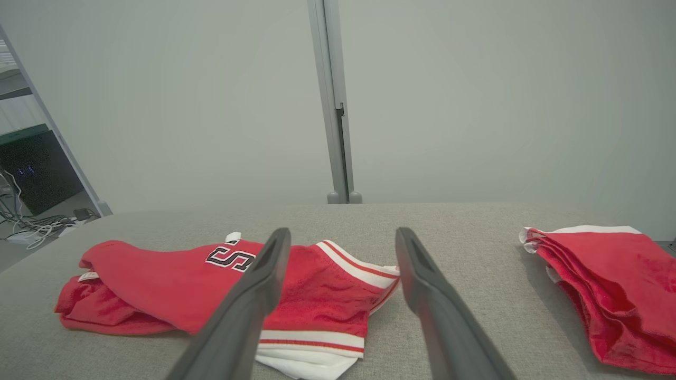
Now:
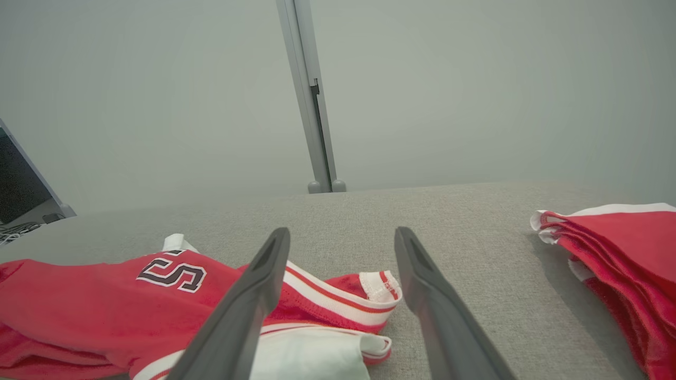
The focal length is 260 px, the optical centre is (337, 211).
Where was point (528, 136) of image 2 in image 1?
[530, 161]
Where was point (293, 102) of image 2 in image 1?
[320, 121]
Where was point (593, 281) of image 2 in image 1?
[562, 282]
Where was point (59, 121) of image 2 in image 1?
[107, 127]
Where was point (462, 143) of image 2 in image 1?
[470, 164]
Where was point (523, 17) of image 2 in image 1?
[528, 58]
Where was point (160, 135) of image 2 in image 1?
[198, 144]
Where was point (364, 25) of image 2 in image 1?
[387, 59]
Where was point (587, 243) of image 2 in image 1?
[556, 253]
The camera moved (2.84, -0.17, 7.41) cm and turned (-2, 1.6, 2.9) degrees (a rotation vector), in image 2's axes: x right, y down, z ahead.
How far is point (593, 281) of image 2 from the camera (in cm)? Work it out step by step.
Same point in image 1: (562, 282)
Lens distortion: too large to triangulate
Estimated depth ≈ 19.9 cm
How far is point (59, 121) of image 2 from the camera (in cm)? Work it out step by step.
Same point in image 1: (107, 127)
Lens distortion: too large to triangulate
Estimated depth ≈ 75.1 cm
